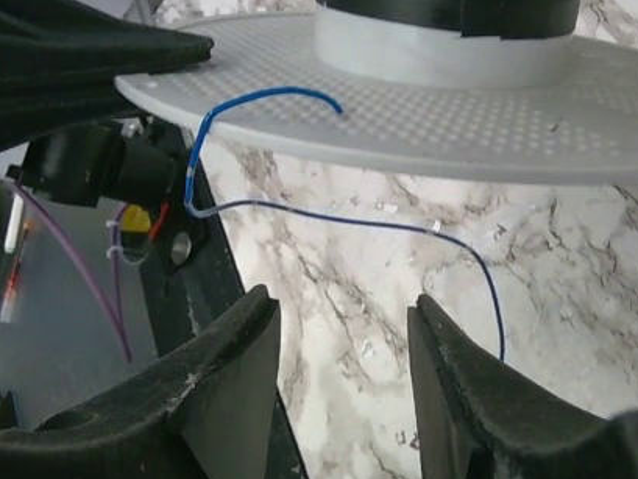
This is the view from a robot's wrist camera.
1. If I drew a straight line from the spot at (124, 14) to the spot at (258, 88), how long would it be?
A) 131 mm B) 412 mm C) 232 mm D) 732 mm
D) 732 mm
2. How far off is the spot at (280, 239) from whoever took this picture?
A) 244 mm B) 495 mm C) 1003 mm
B) 495 mm
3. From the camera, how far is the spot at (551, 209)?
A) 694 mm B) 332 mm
B) 332 mm
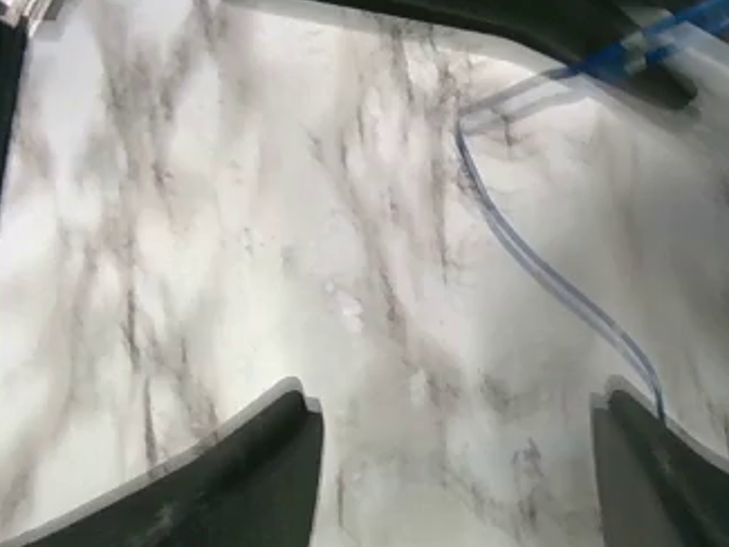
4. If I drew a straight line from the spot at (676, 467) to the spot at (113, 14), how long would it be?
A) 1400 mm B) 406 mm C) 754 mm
B) 406 mm
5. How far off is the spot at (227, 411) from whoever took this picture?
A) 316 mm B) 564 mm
A) 316 mm
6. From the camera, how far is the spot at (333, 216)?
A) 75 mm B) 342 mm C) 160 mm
B) 342 mm
